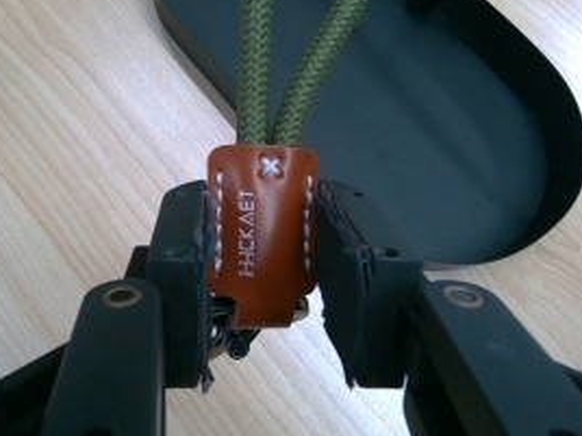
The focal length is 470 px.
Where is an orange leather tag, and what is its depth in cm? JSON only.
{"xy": [263, 176], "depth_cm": 9.7}
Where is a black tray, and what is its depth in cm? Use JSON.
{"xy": [446, 129], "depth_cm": 28.3}
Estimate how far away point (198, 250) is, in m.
0.079
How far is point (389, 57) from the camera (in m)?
0.298
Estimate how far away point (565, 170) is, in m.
0.262
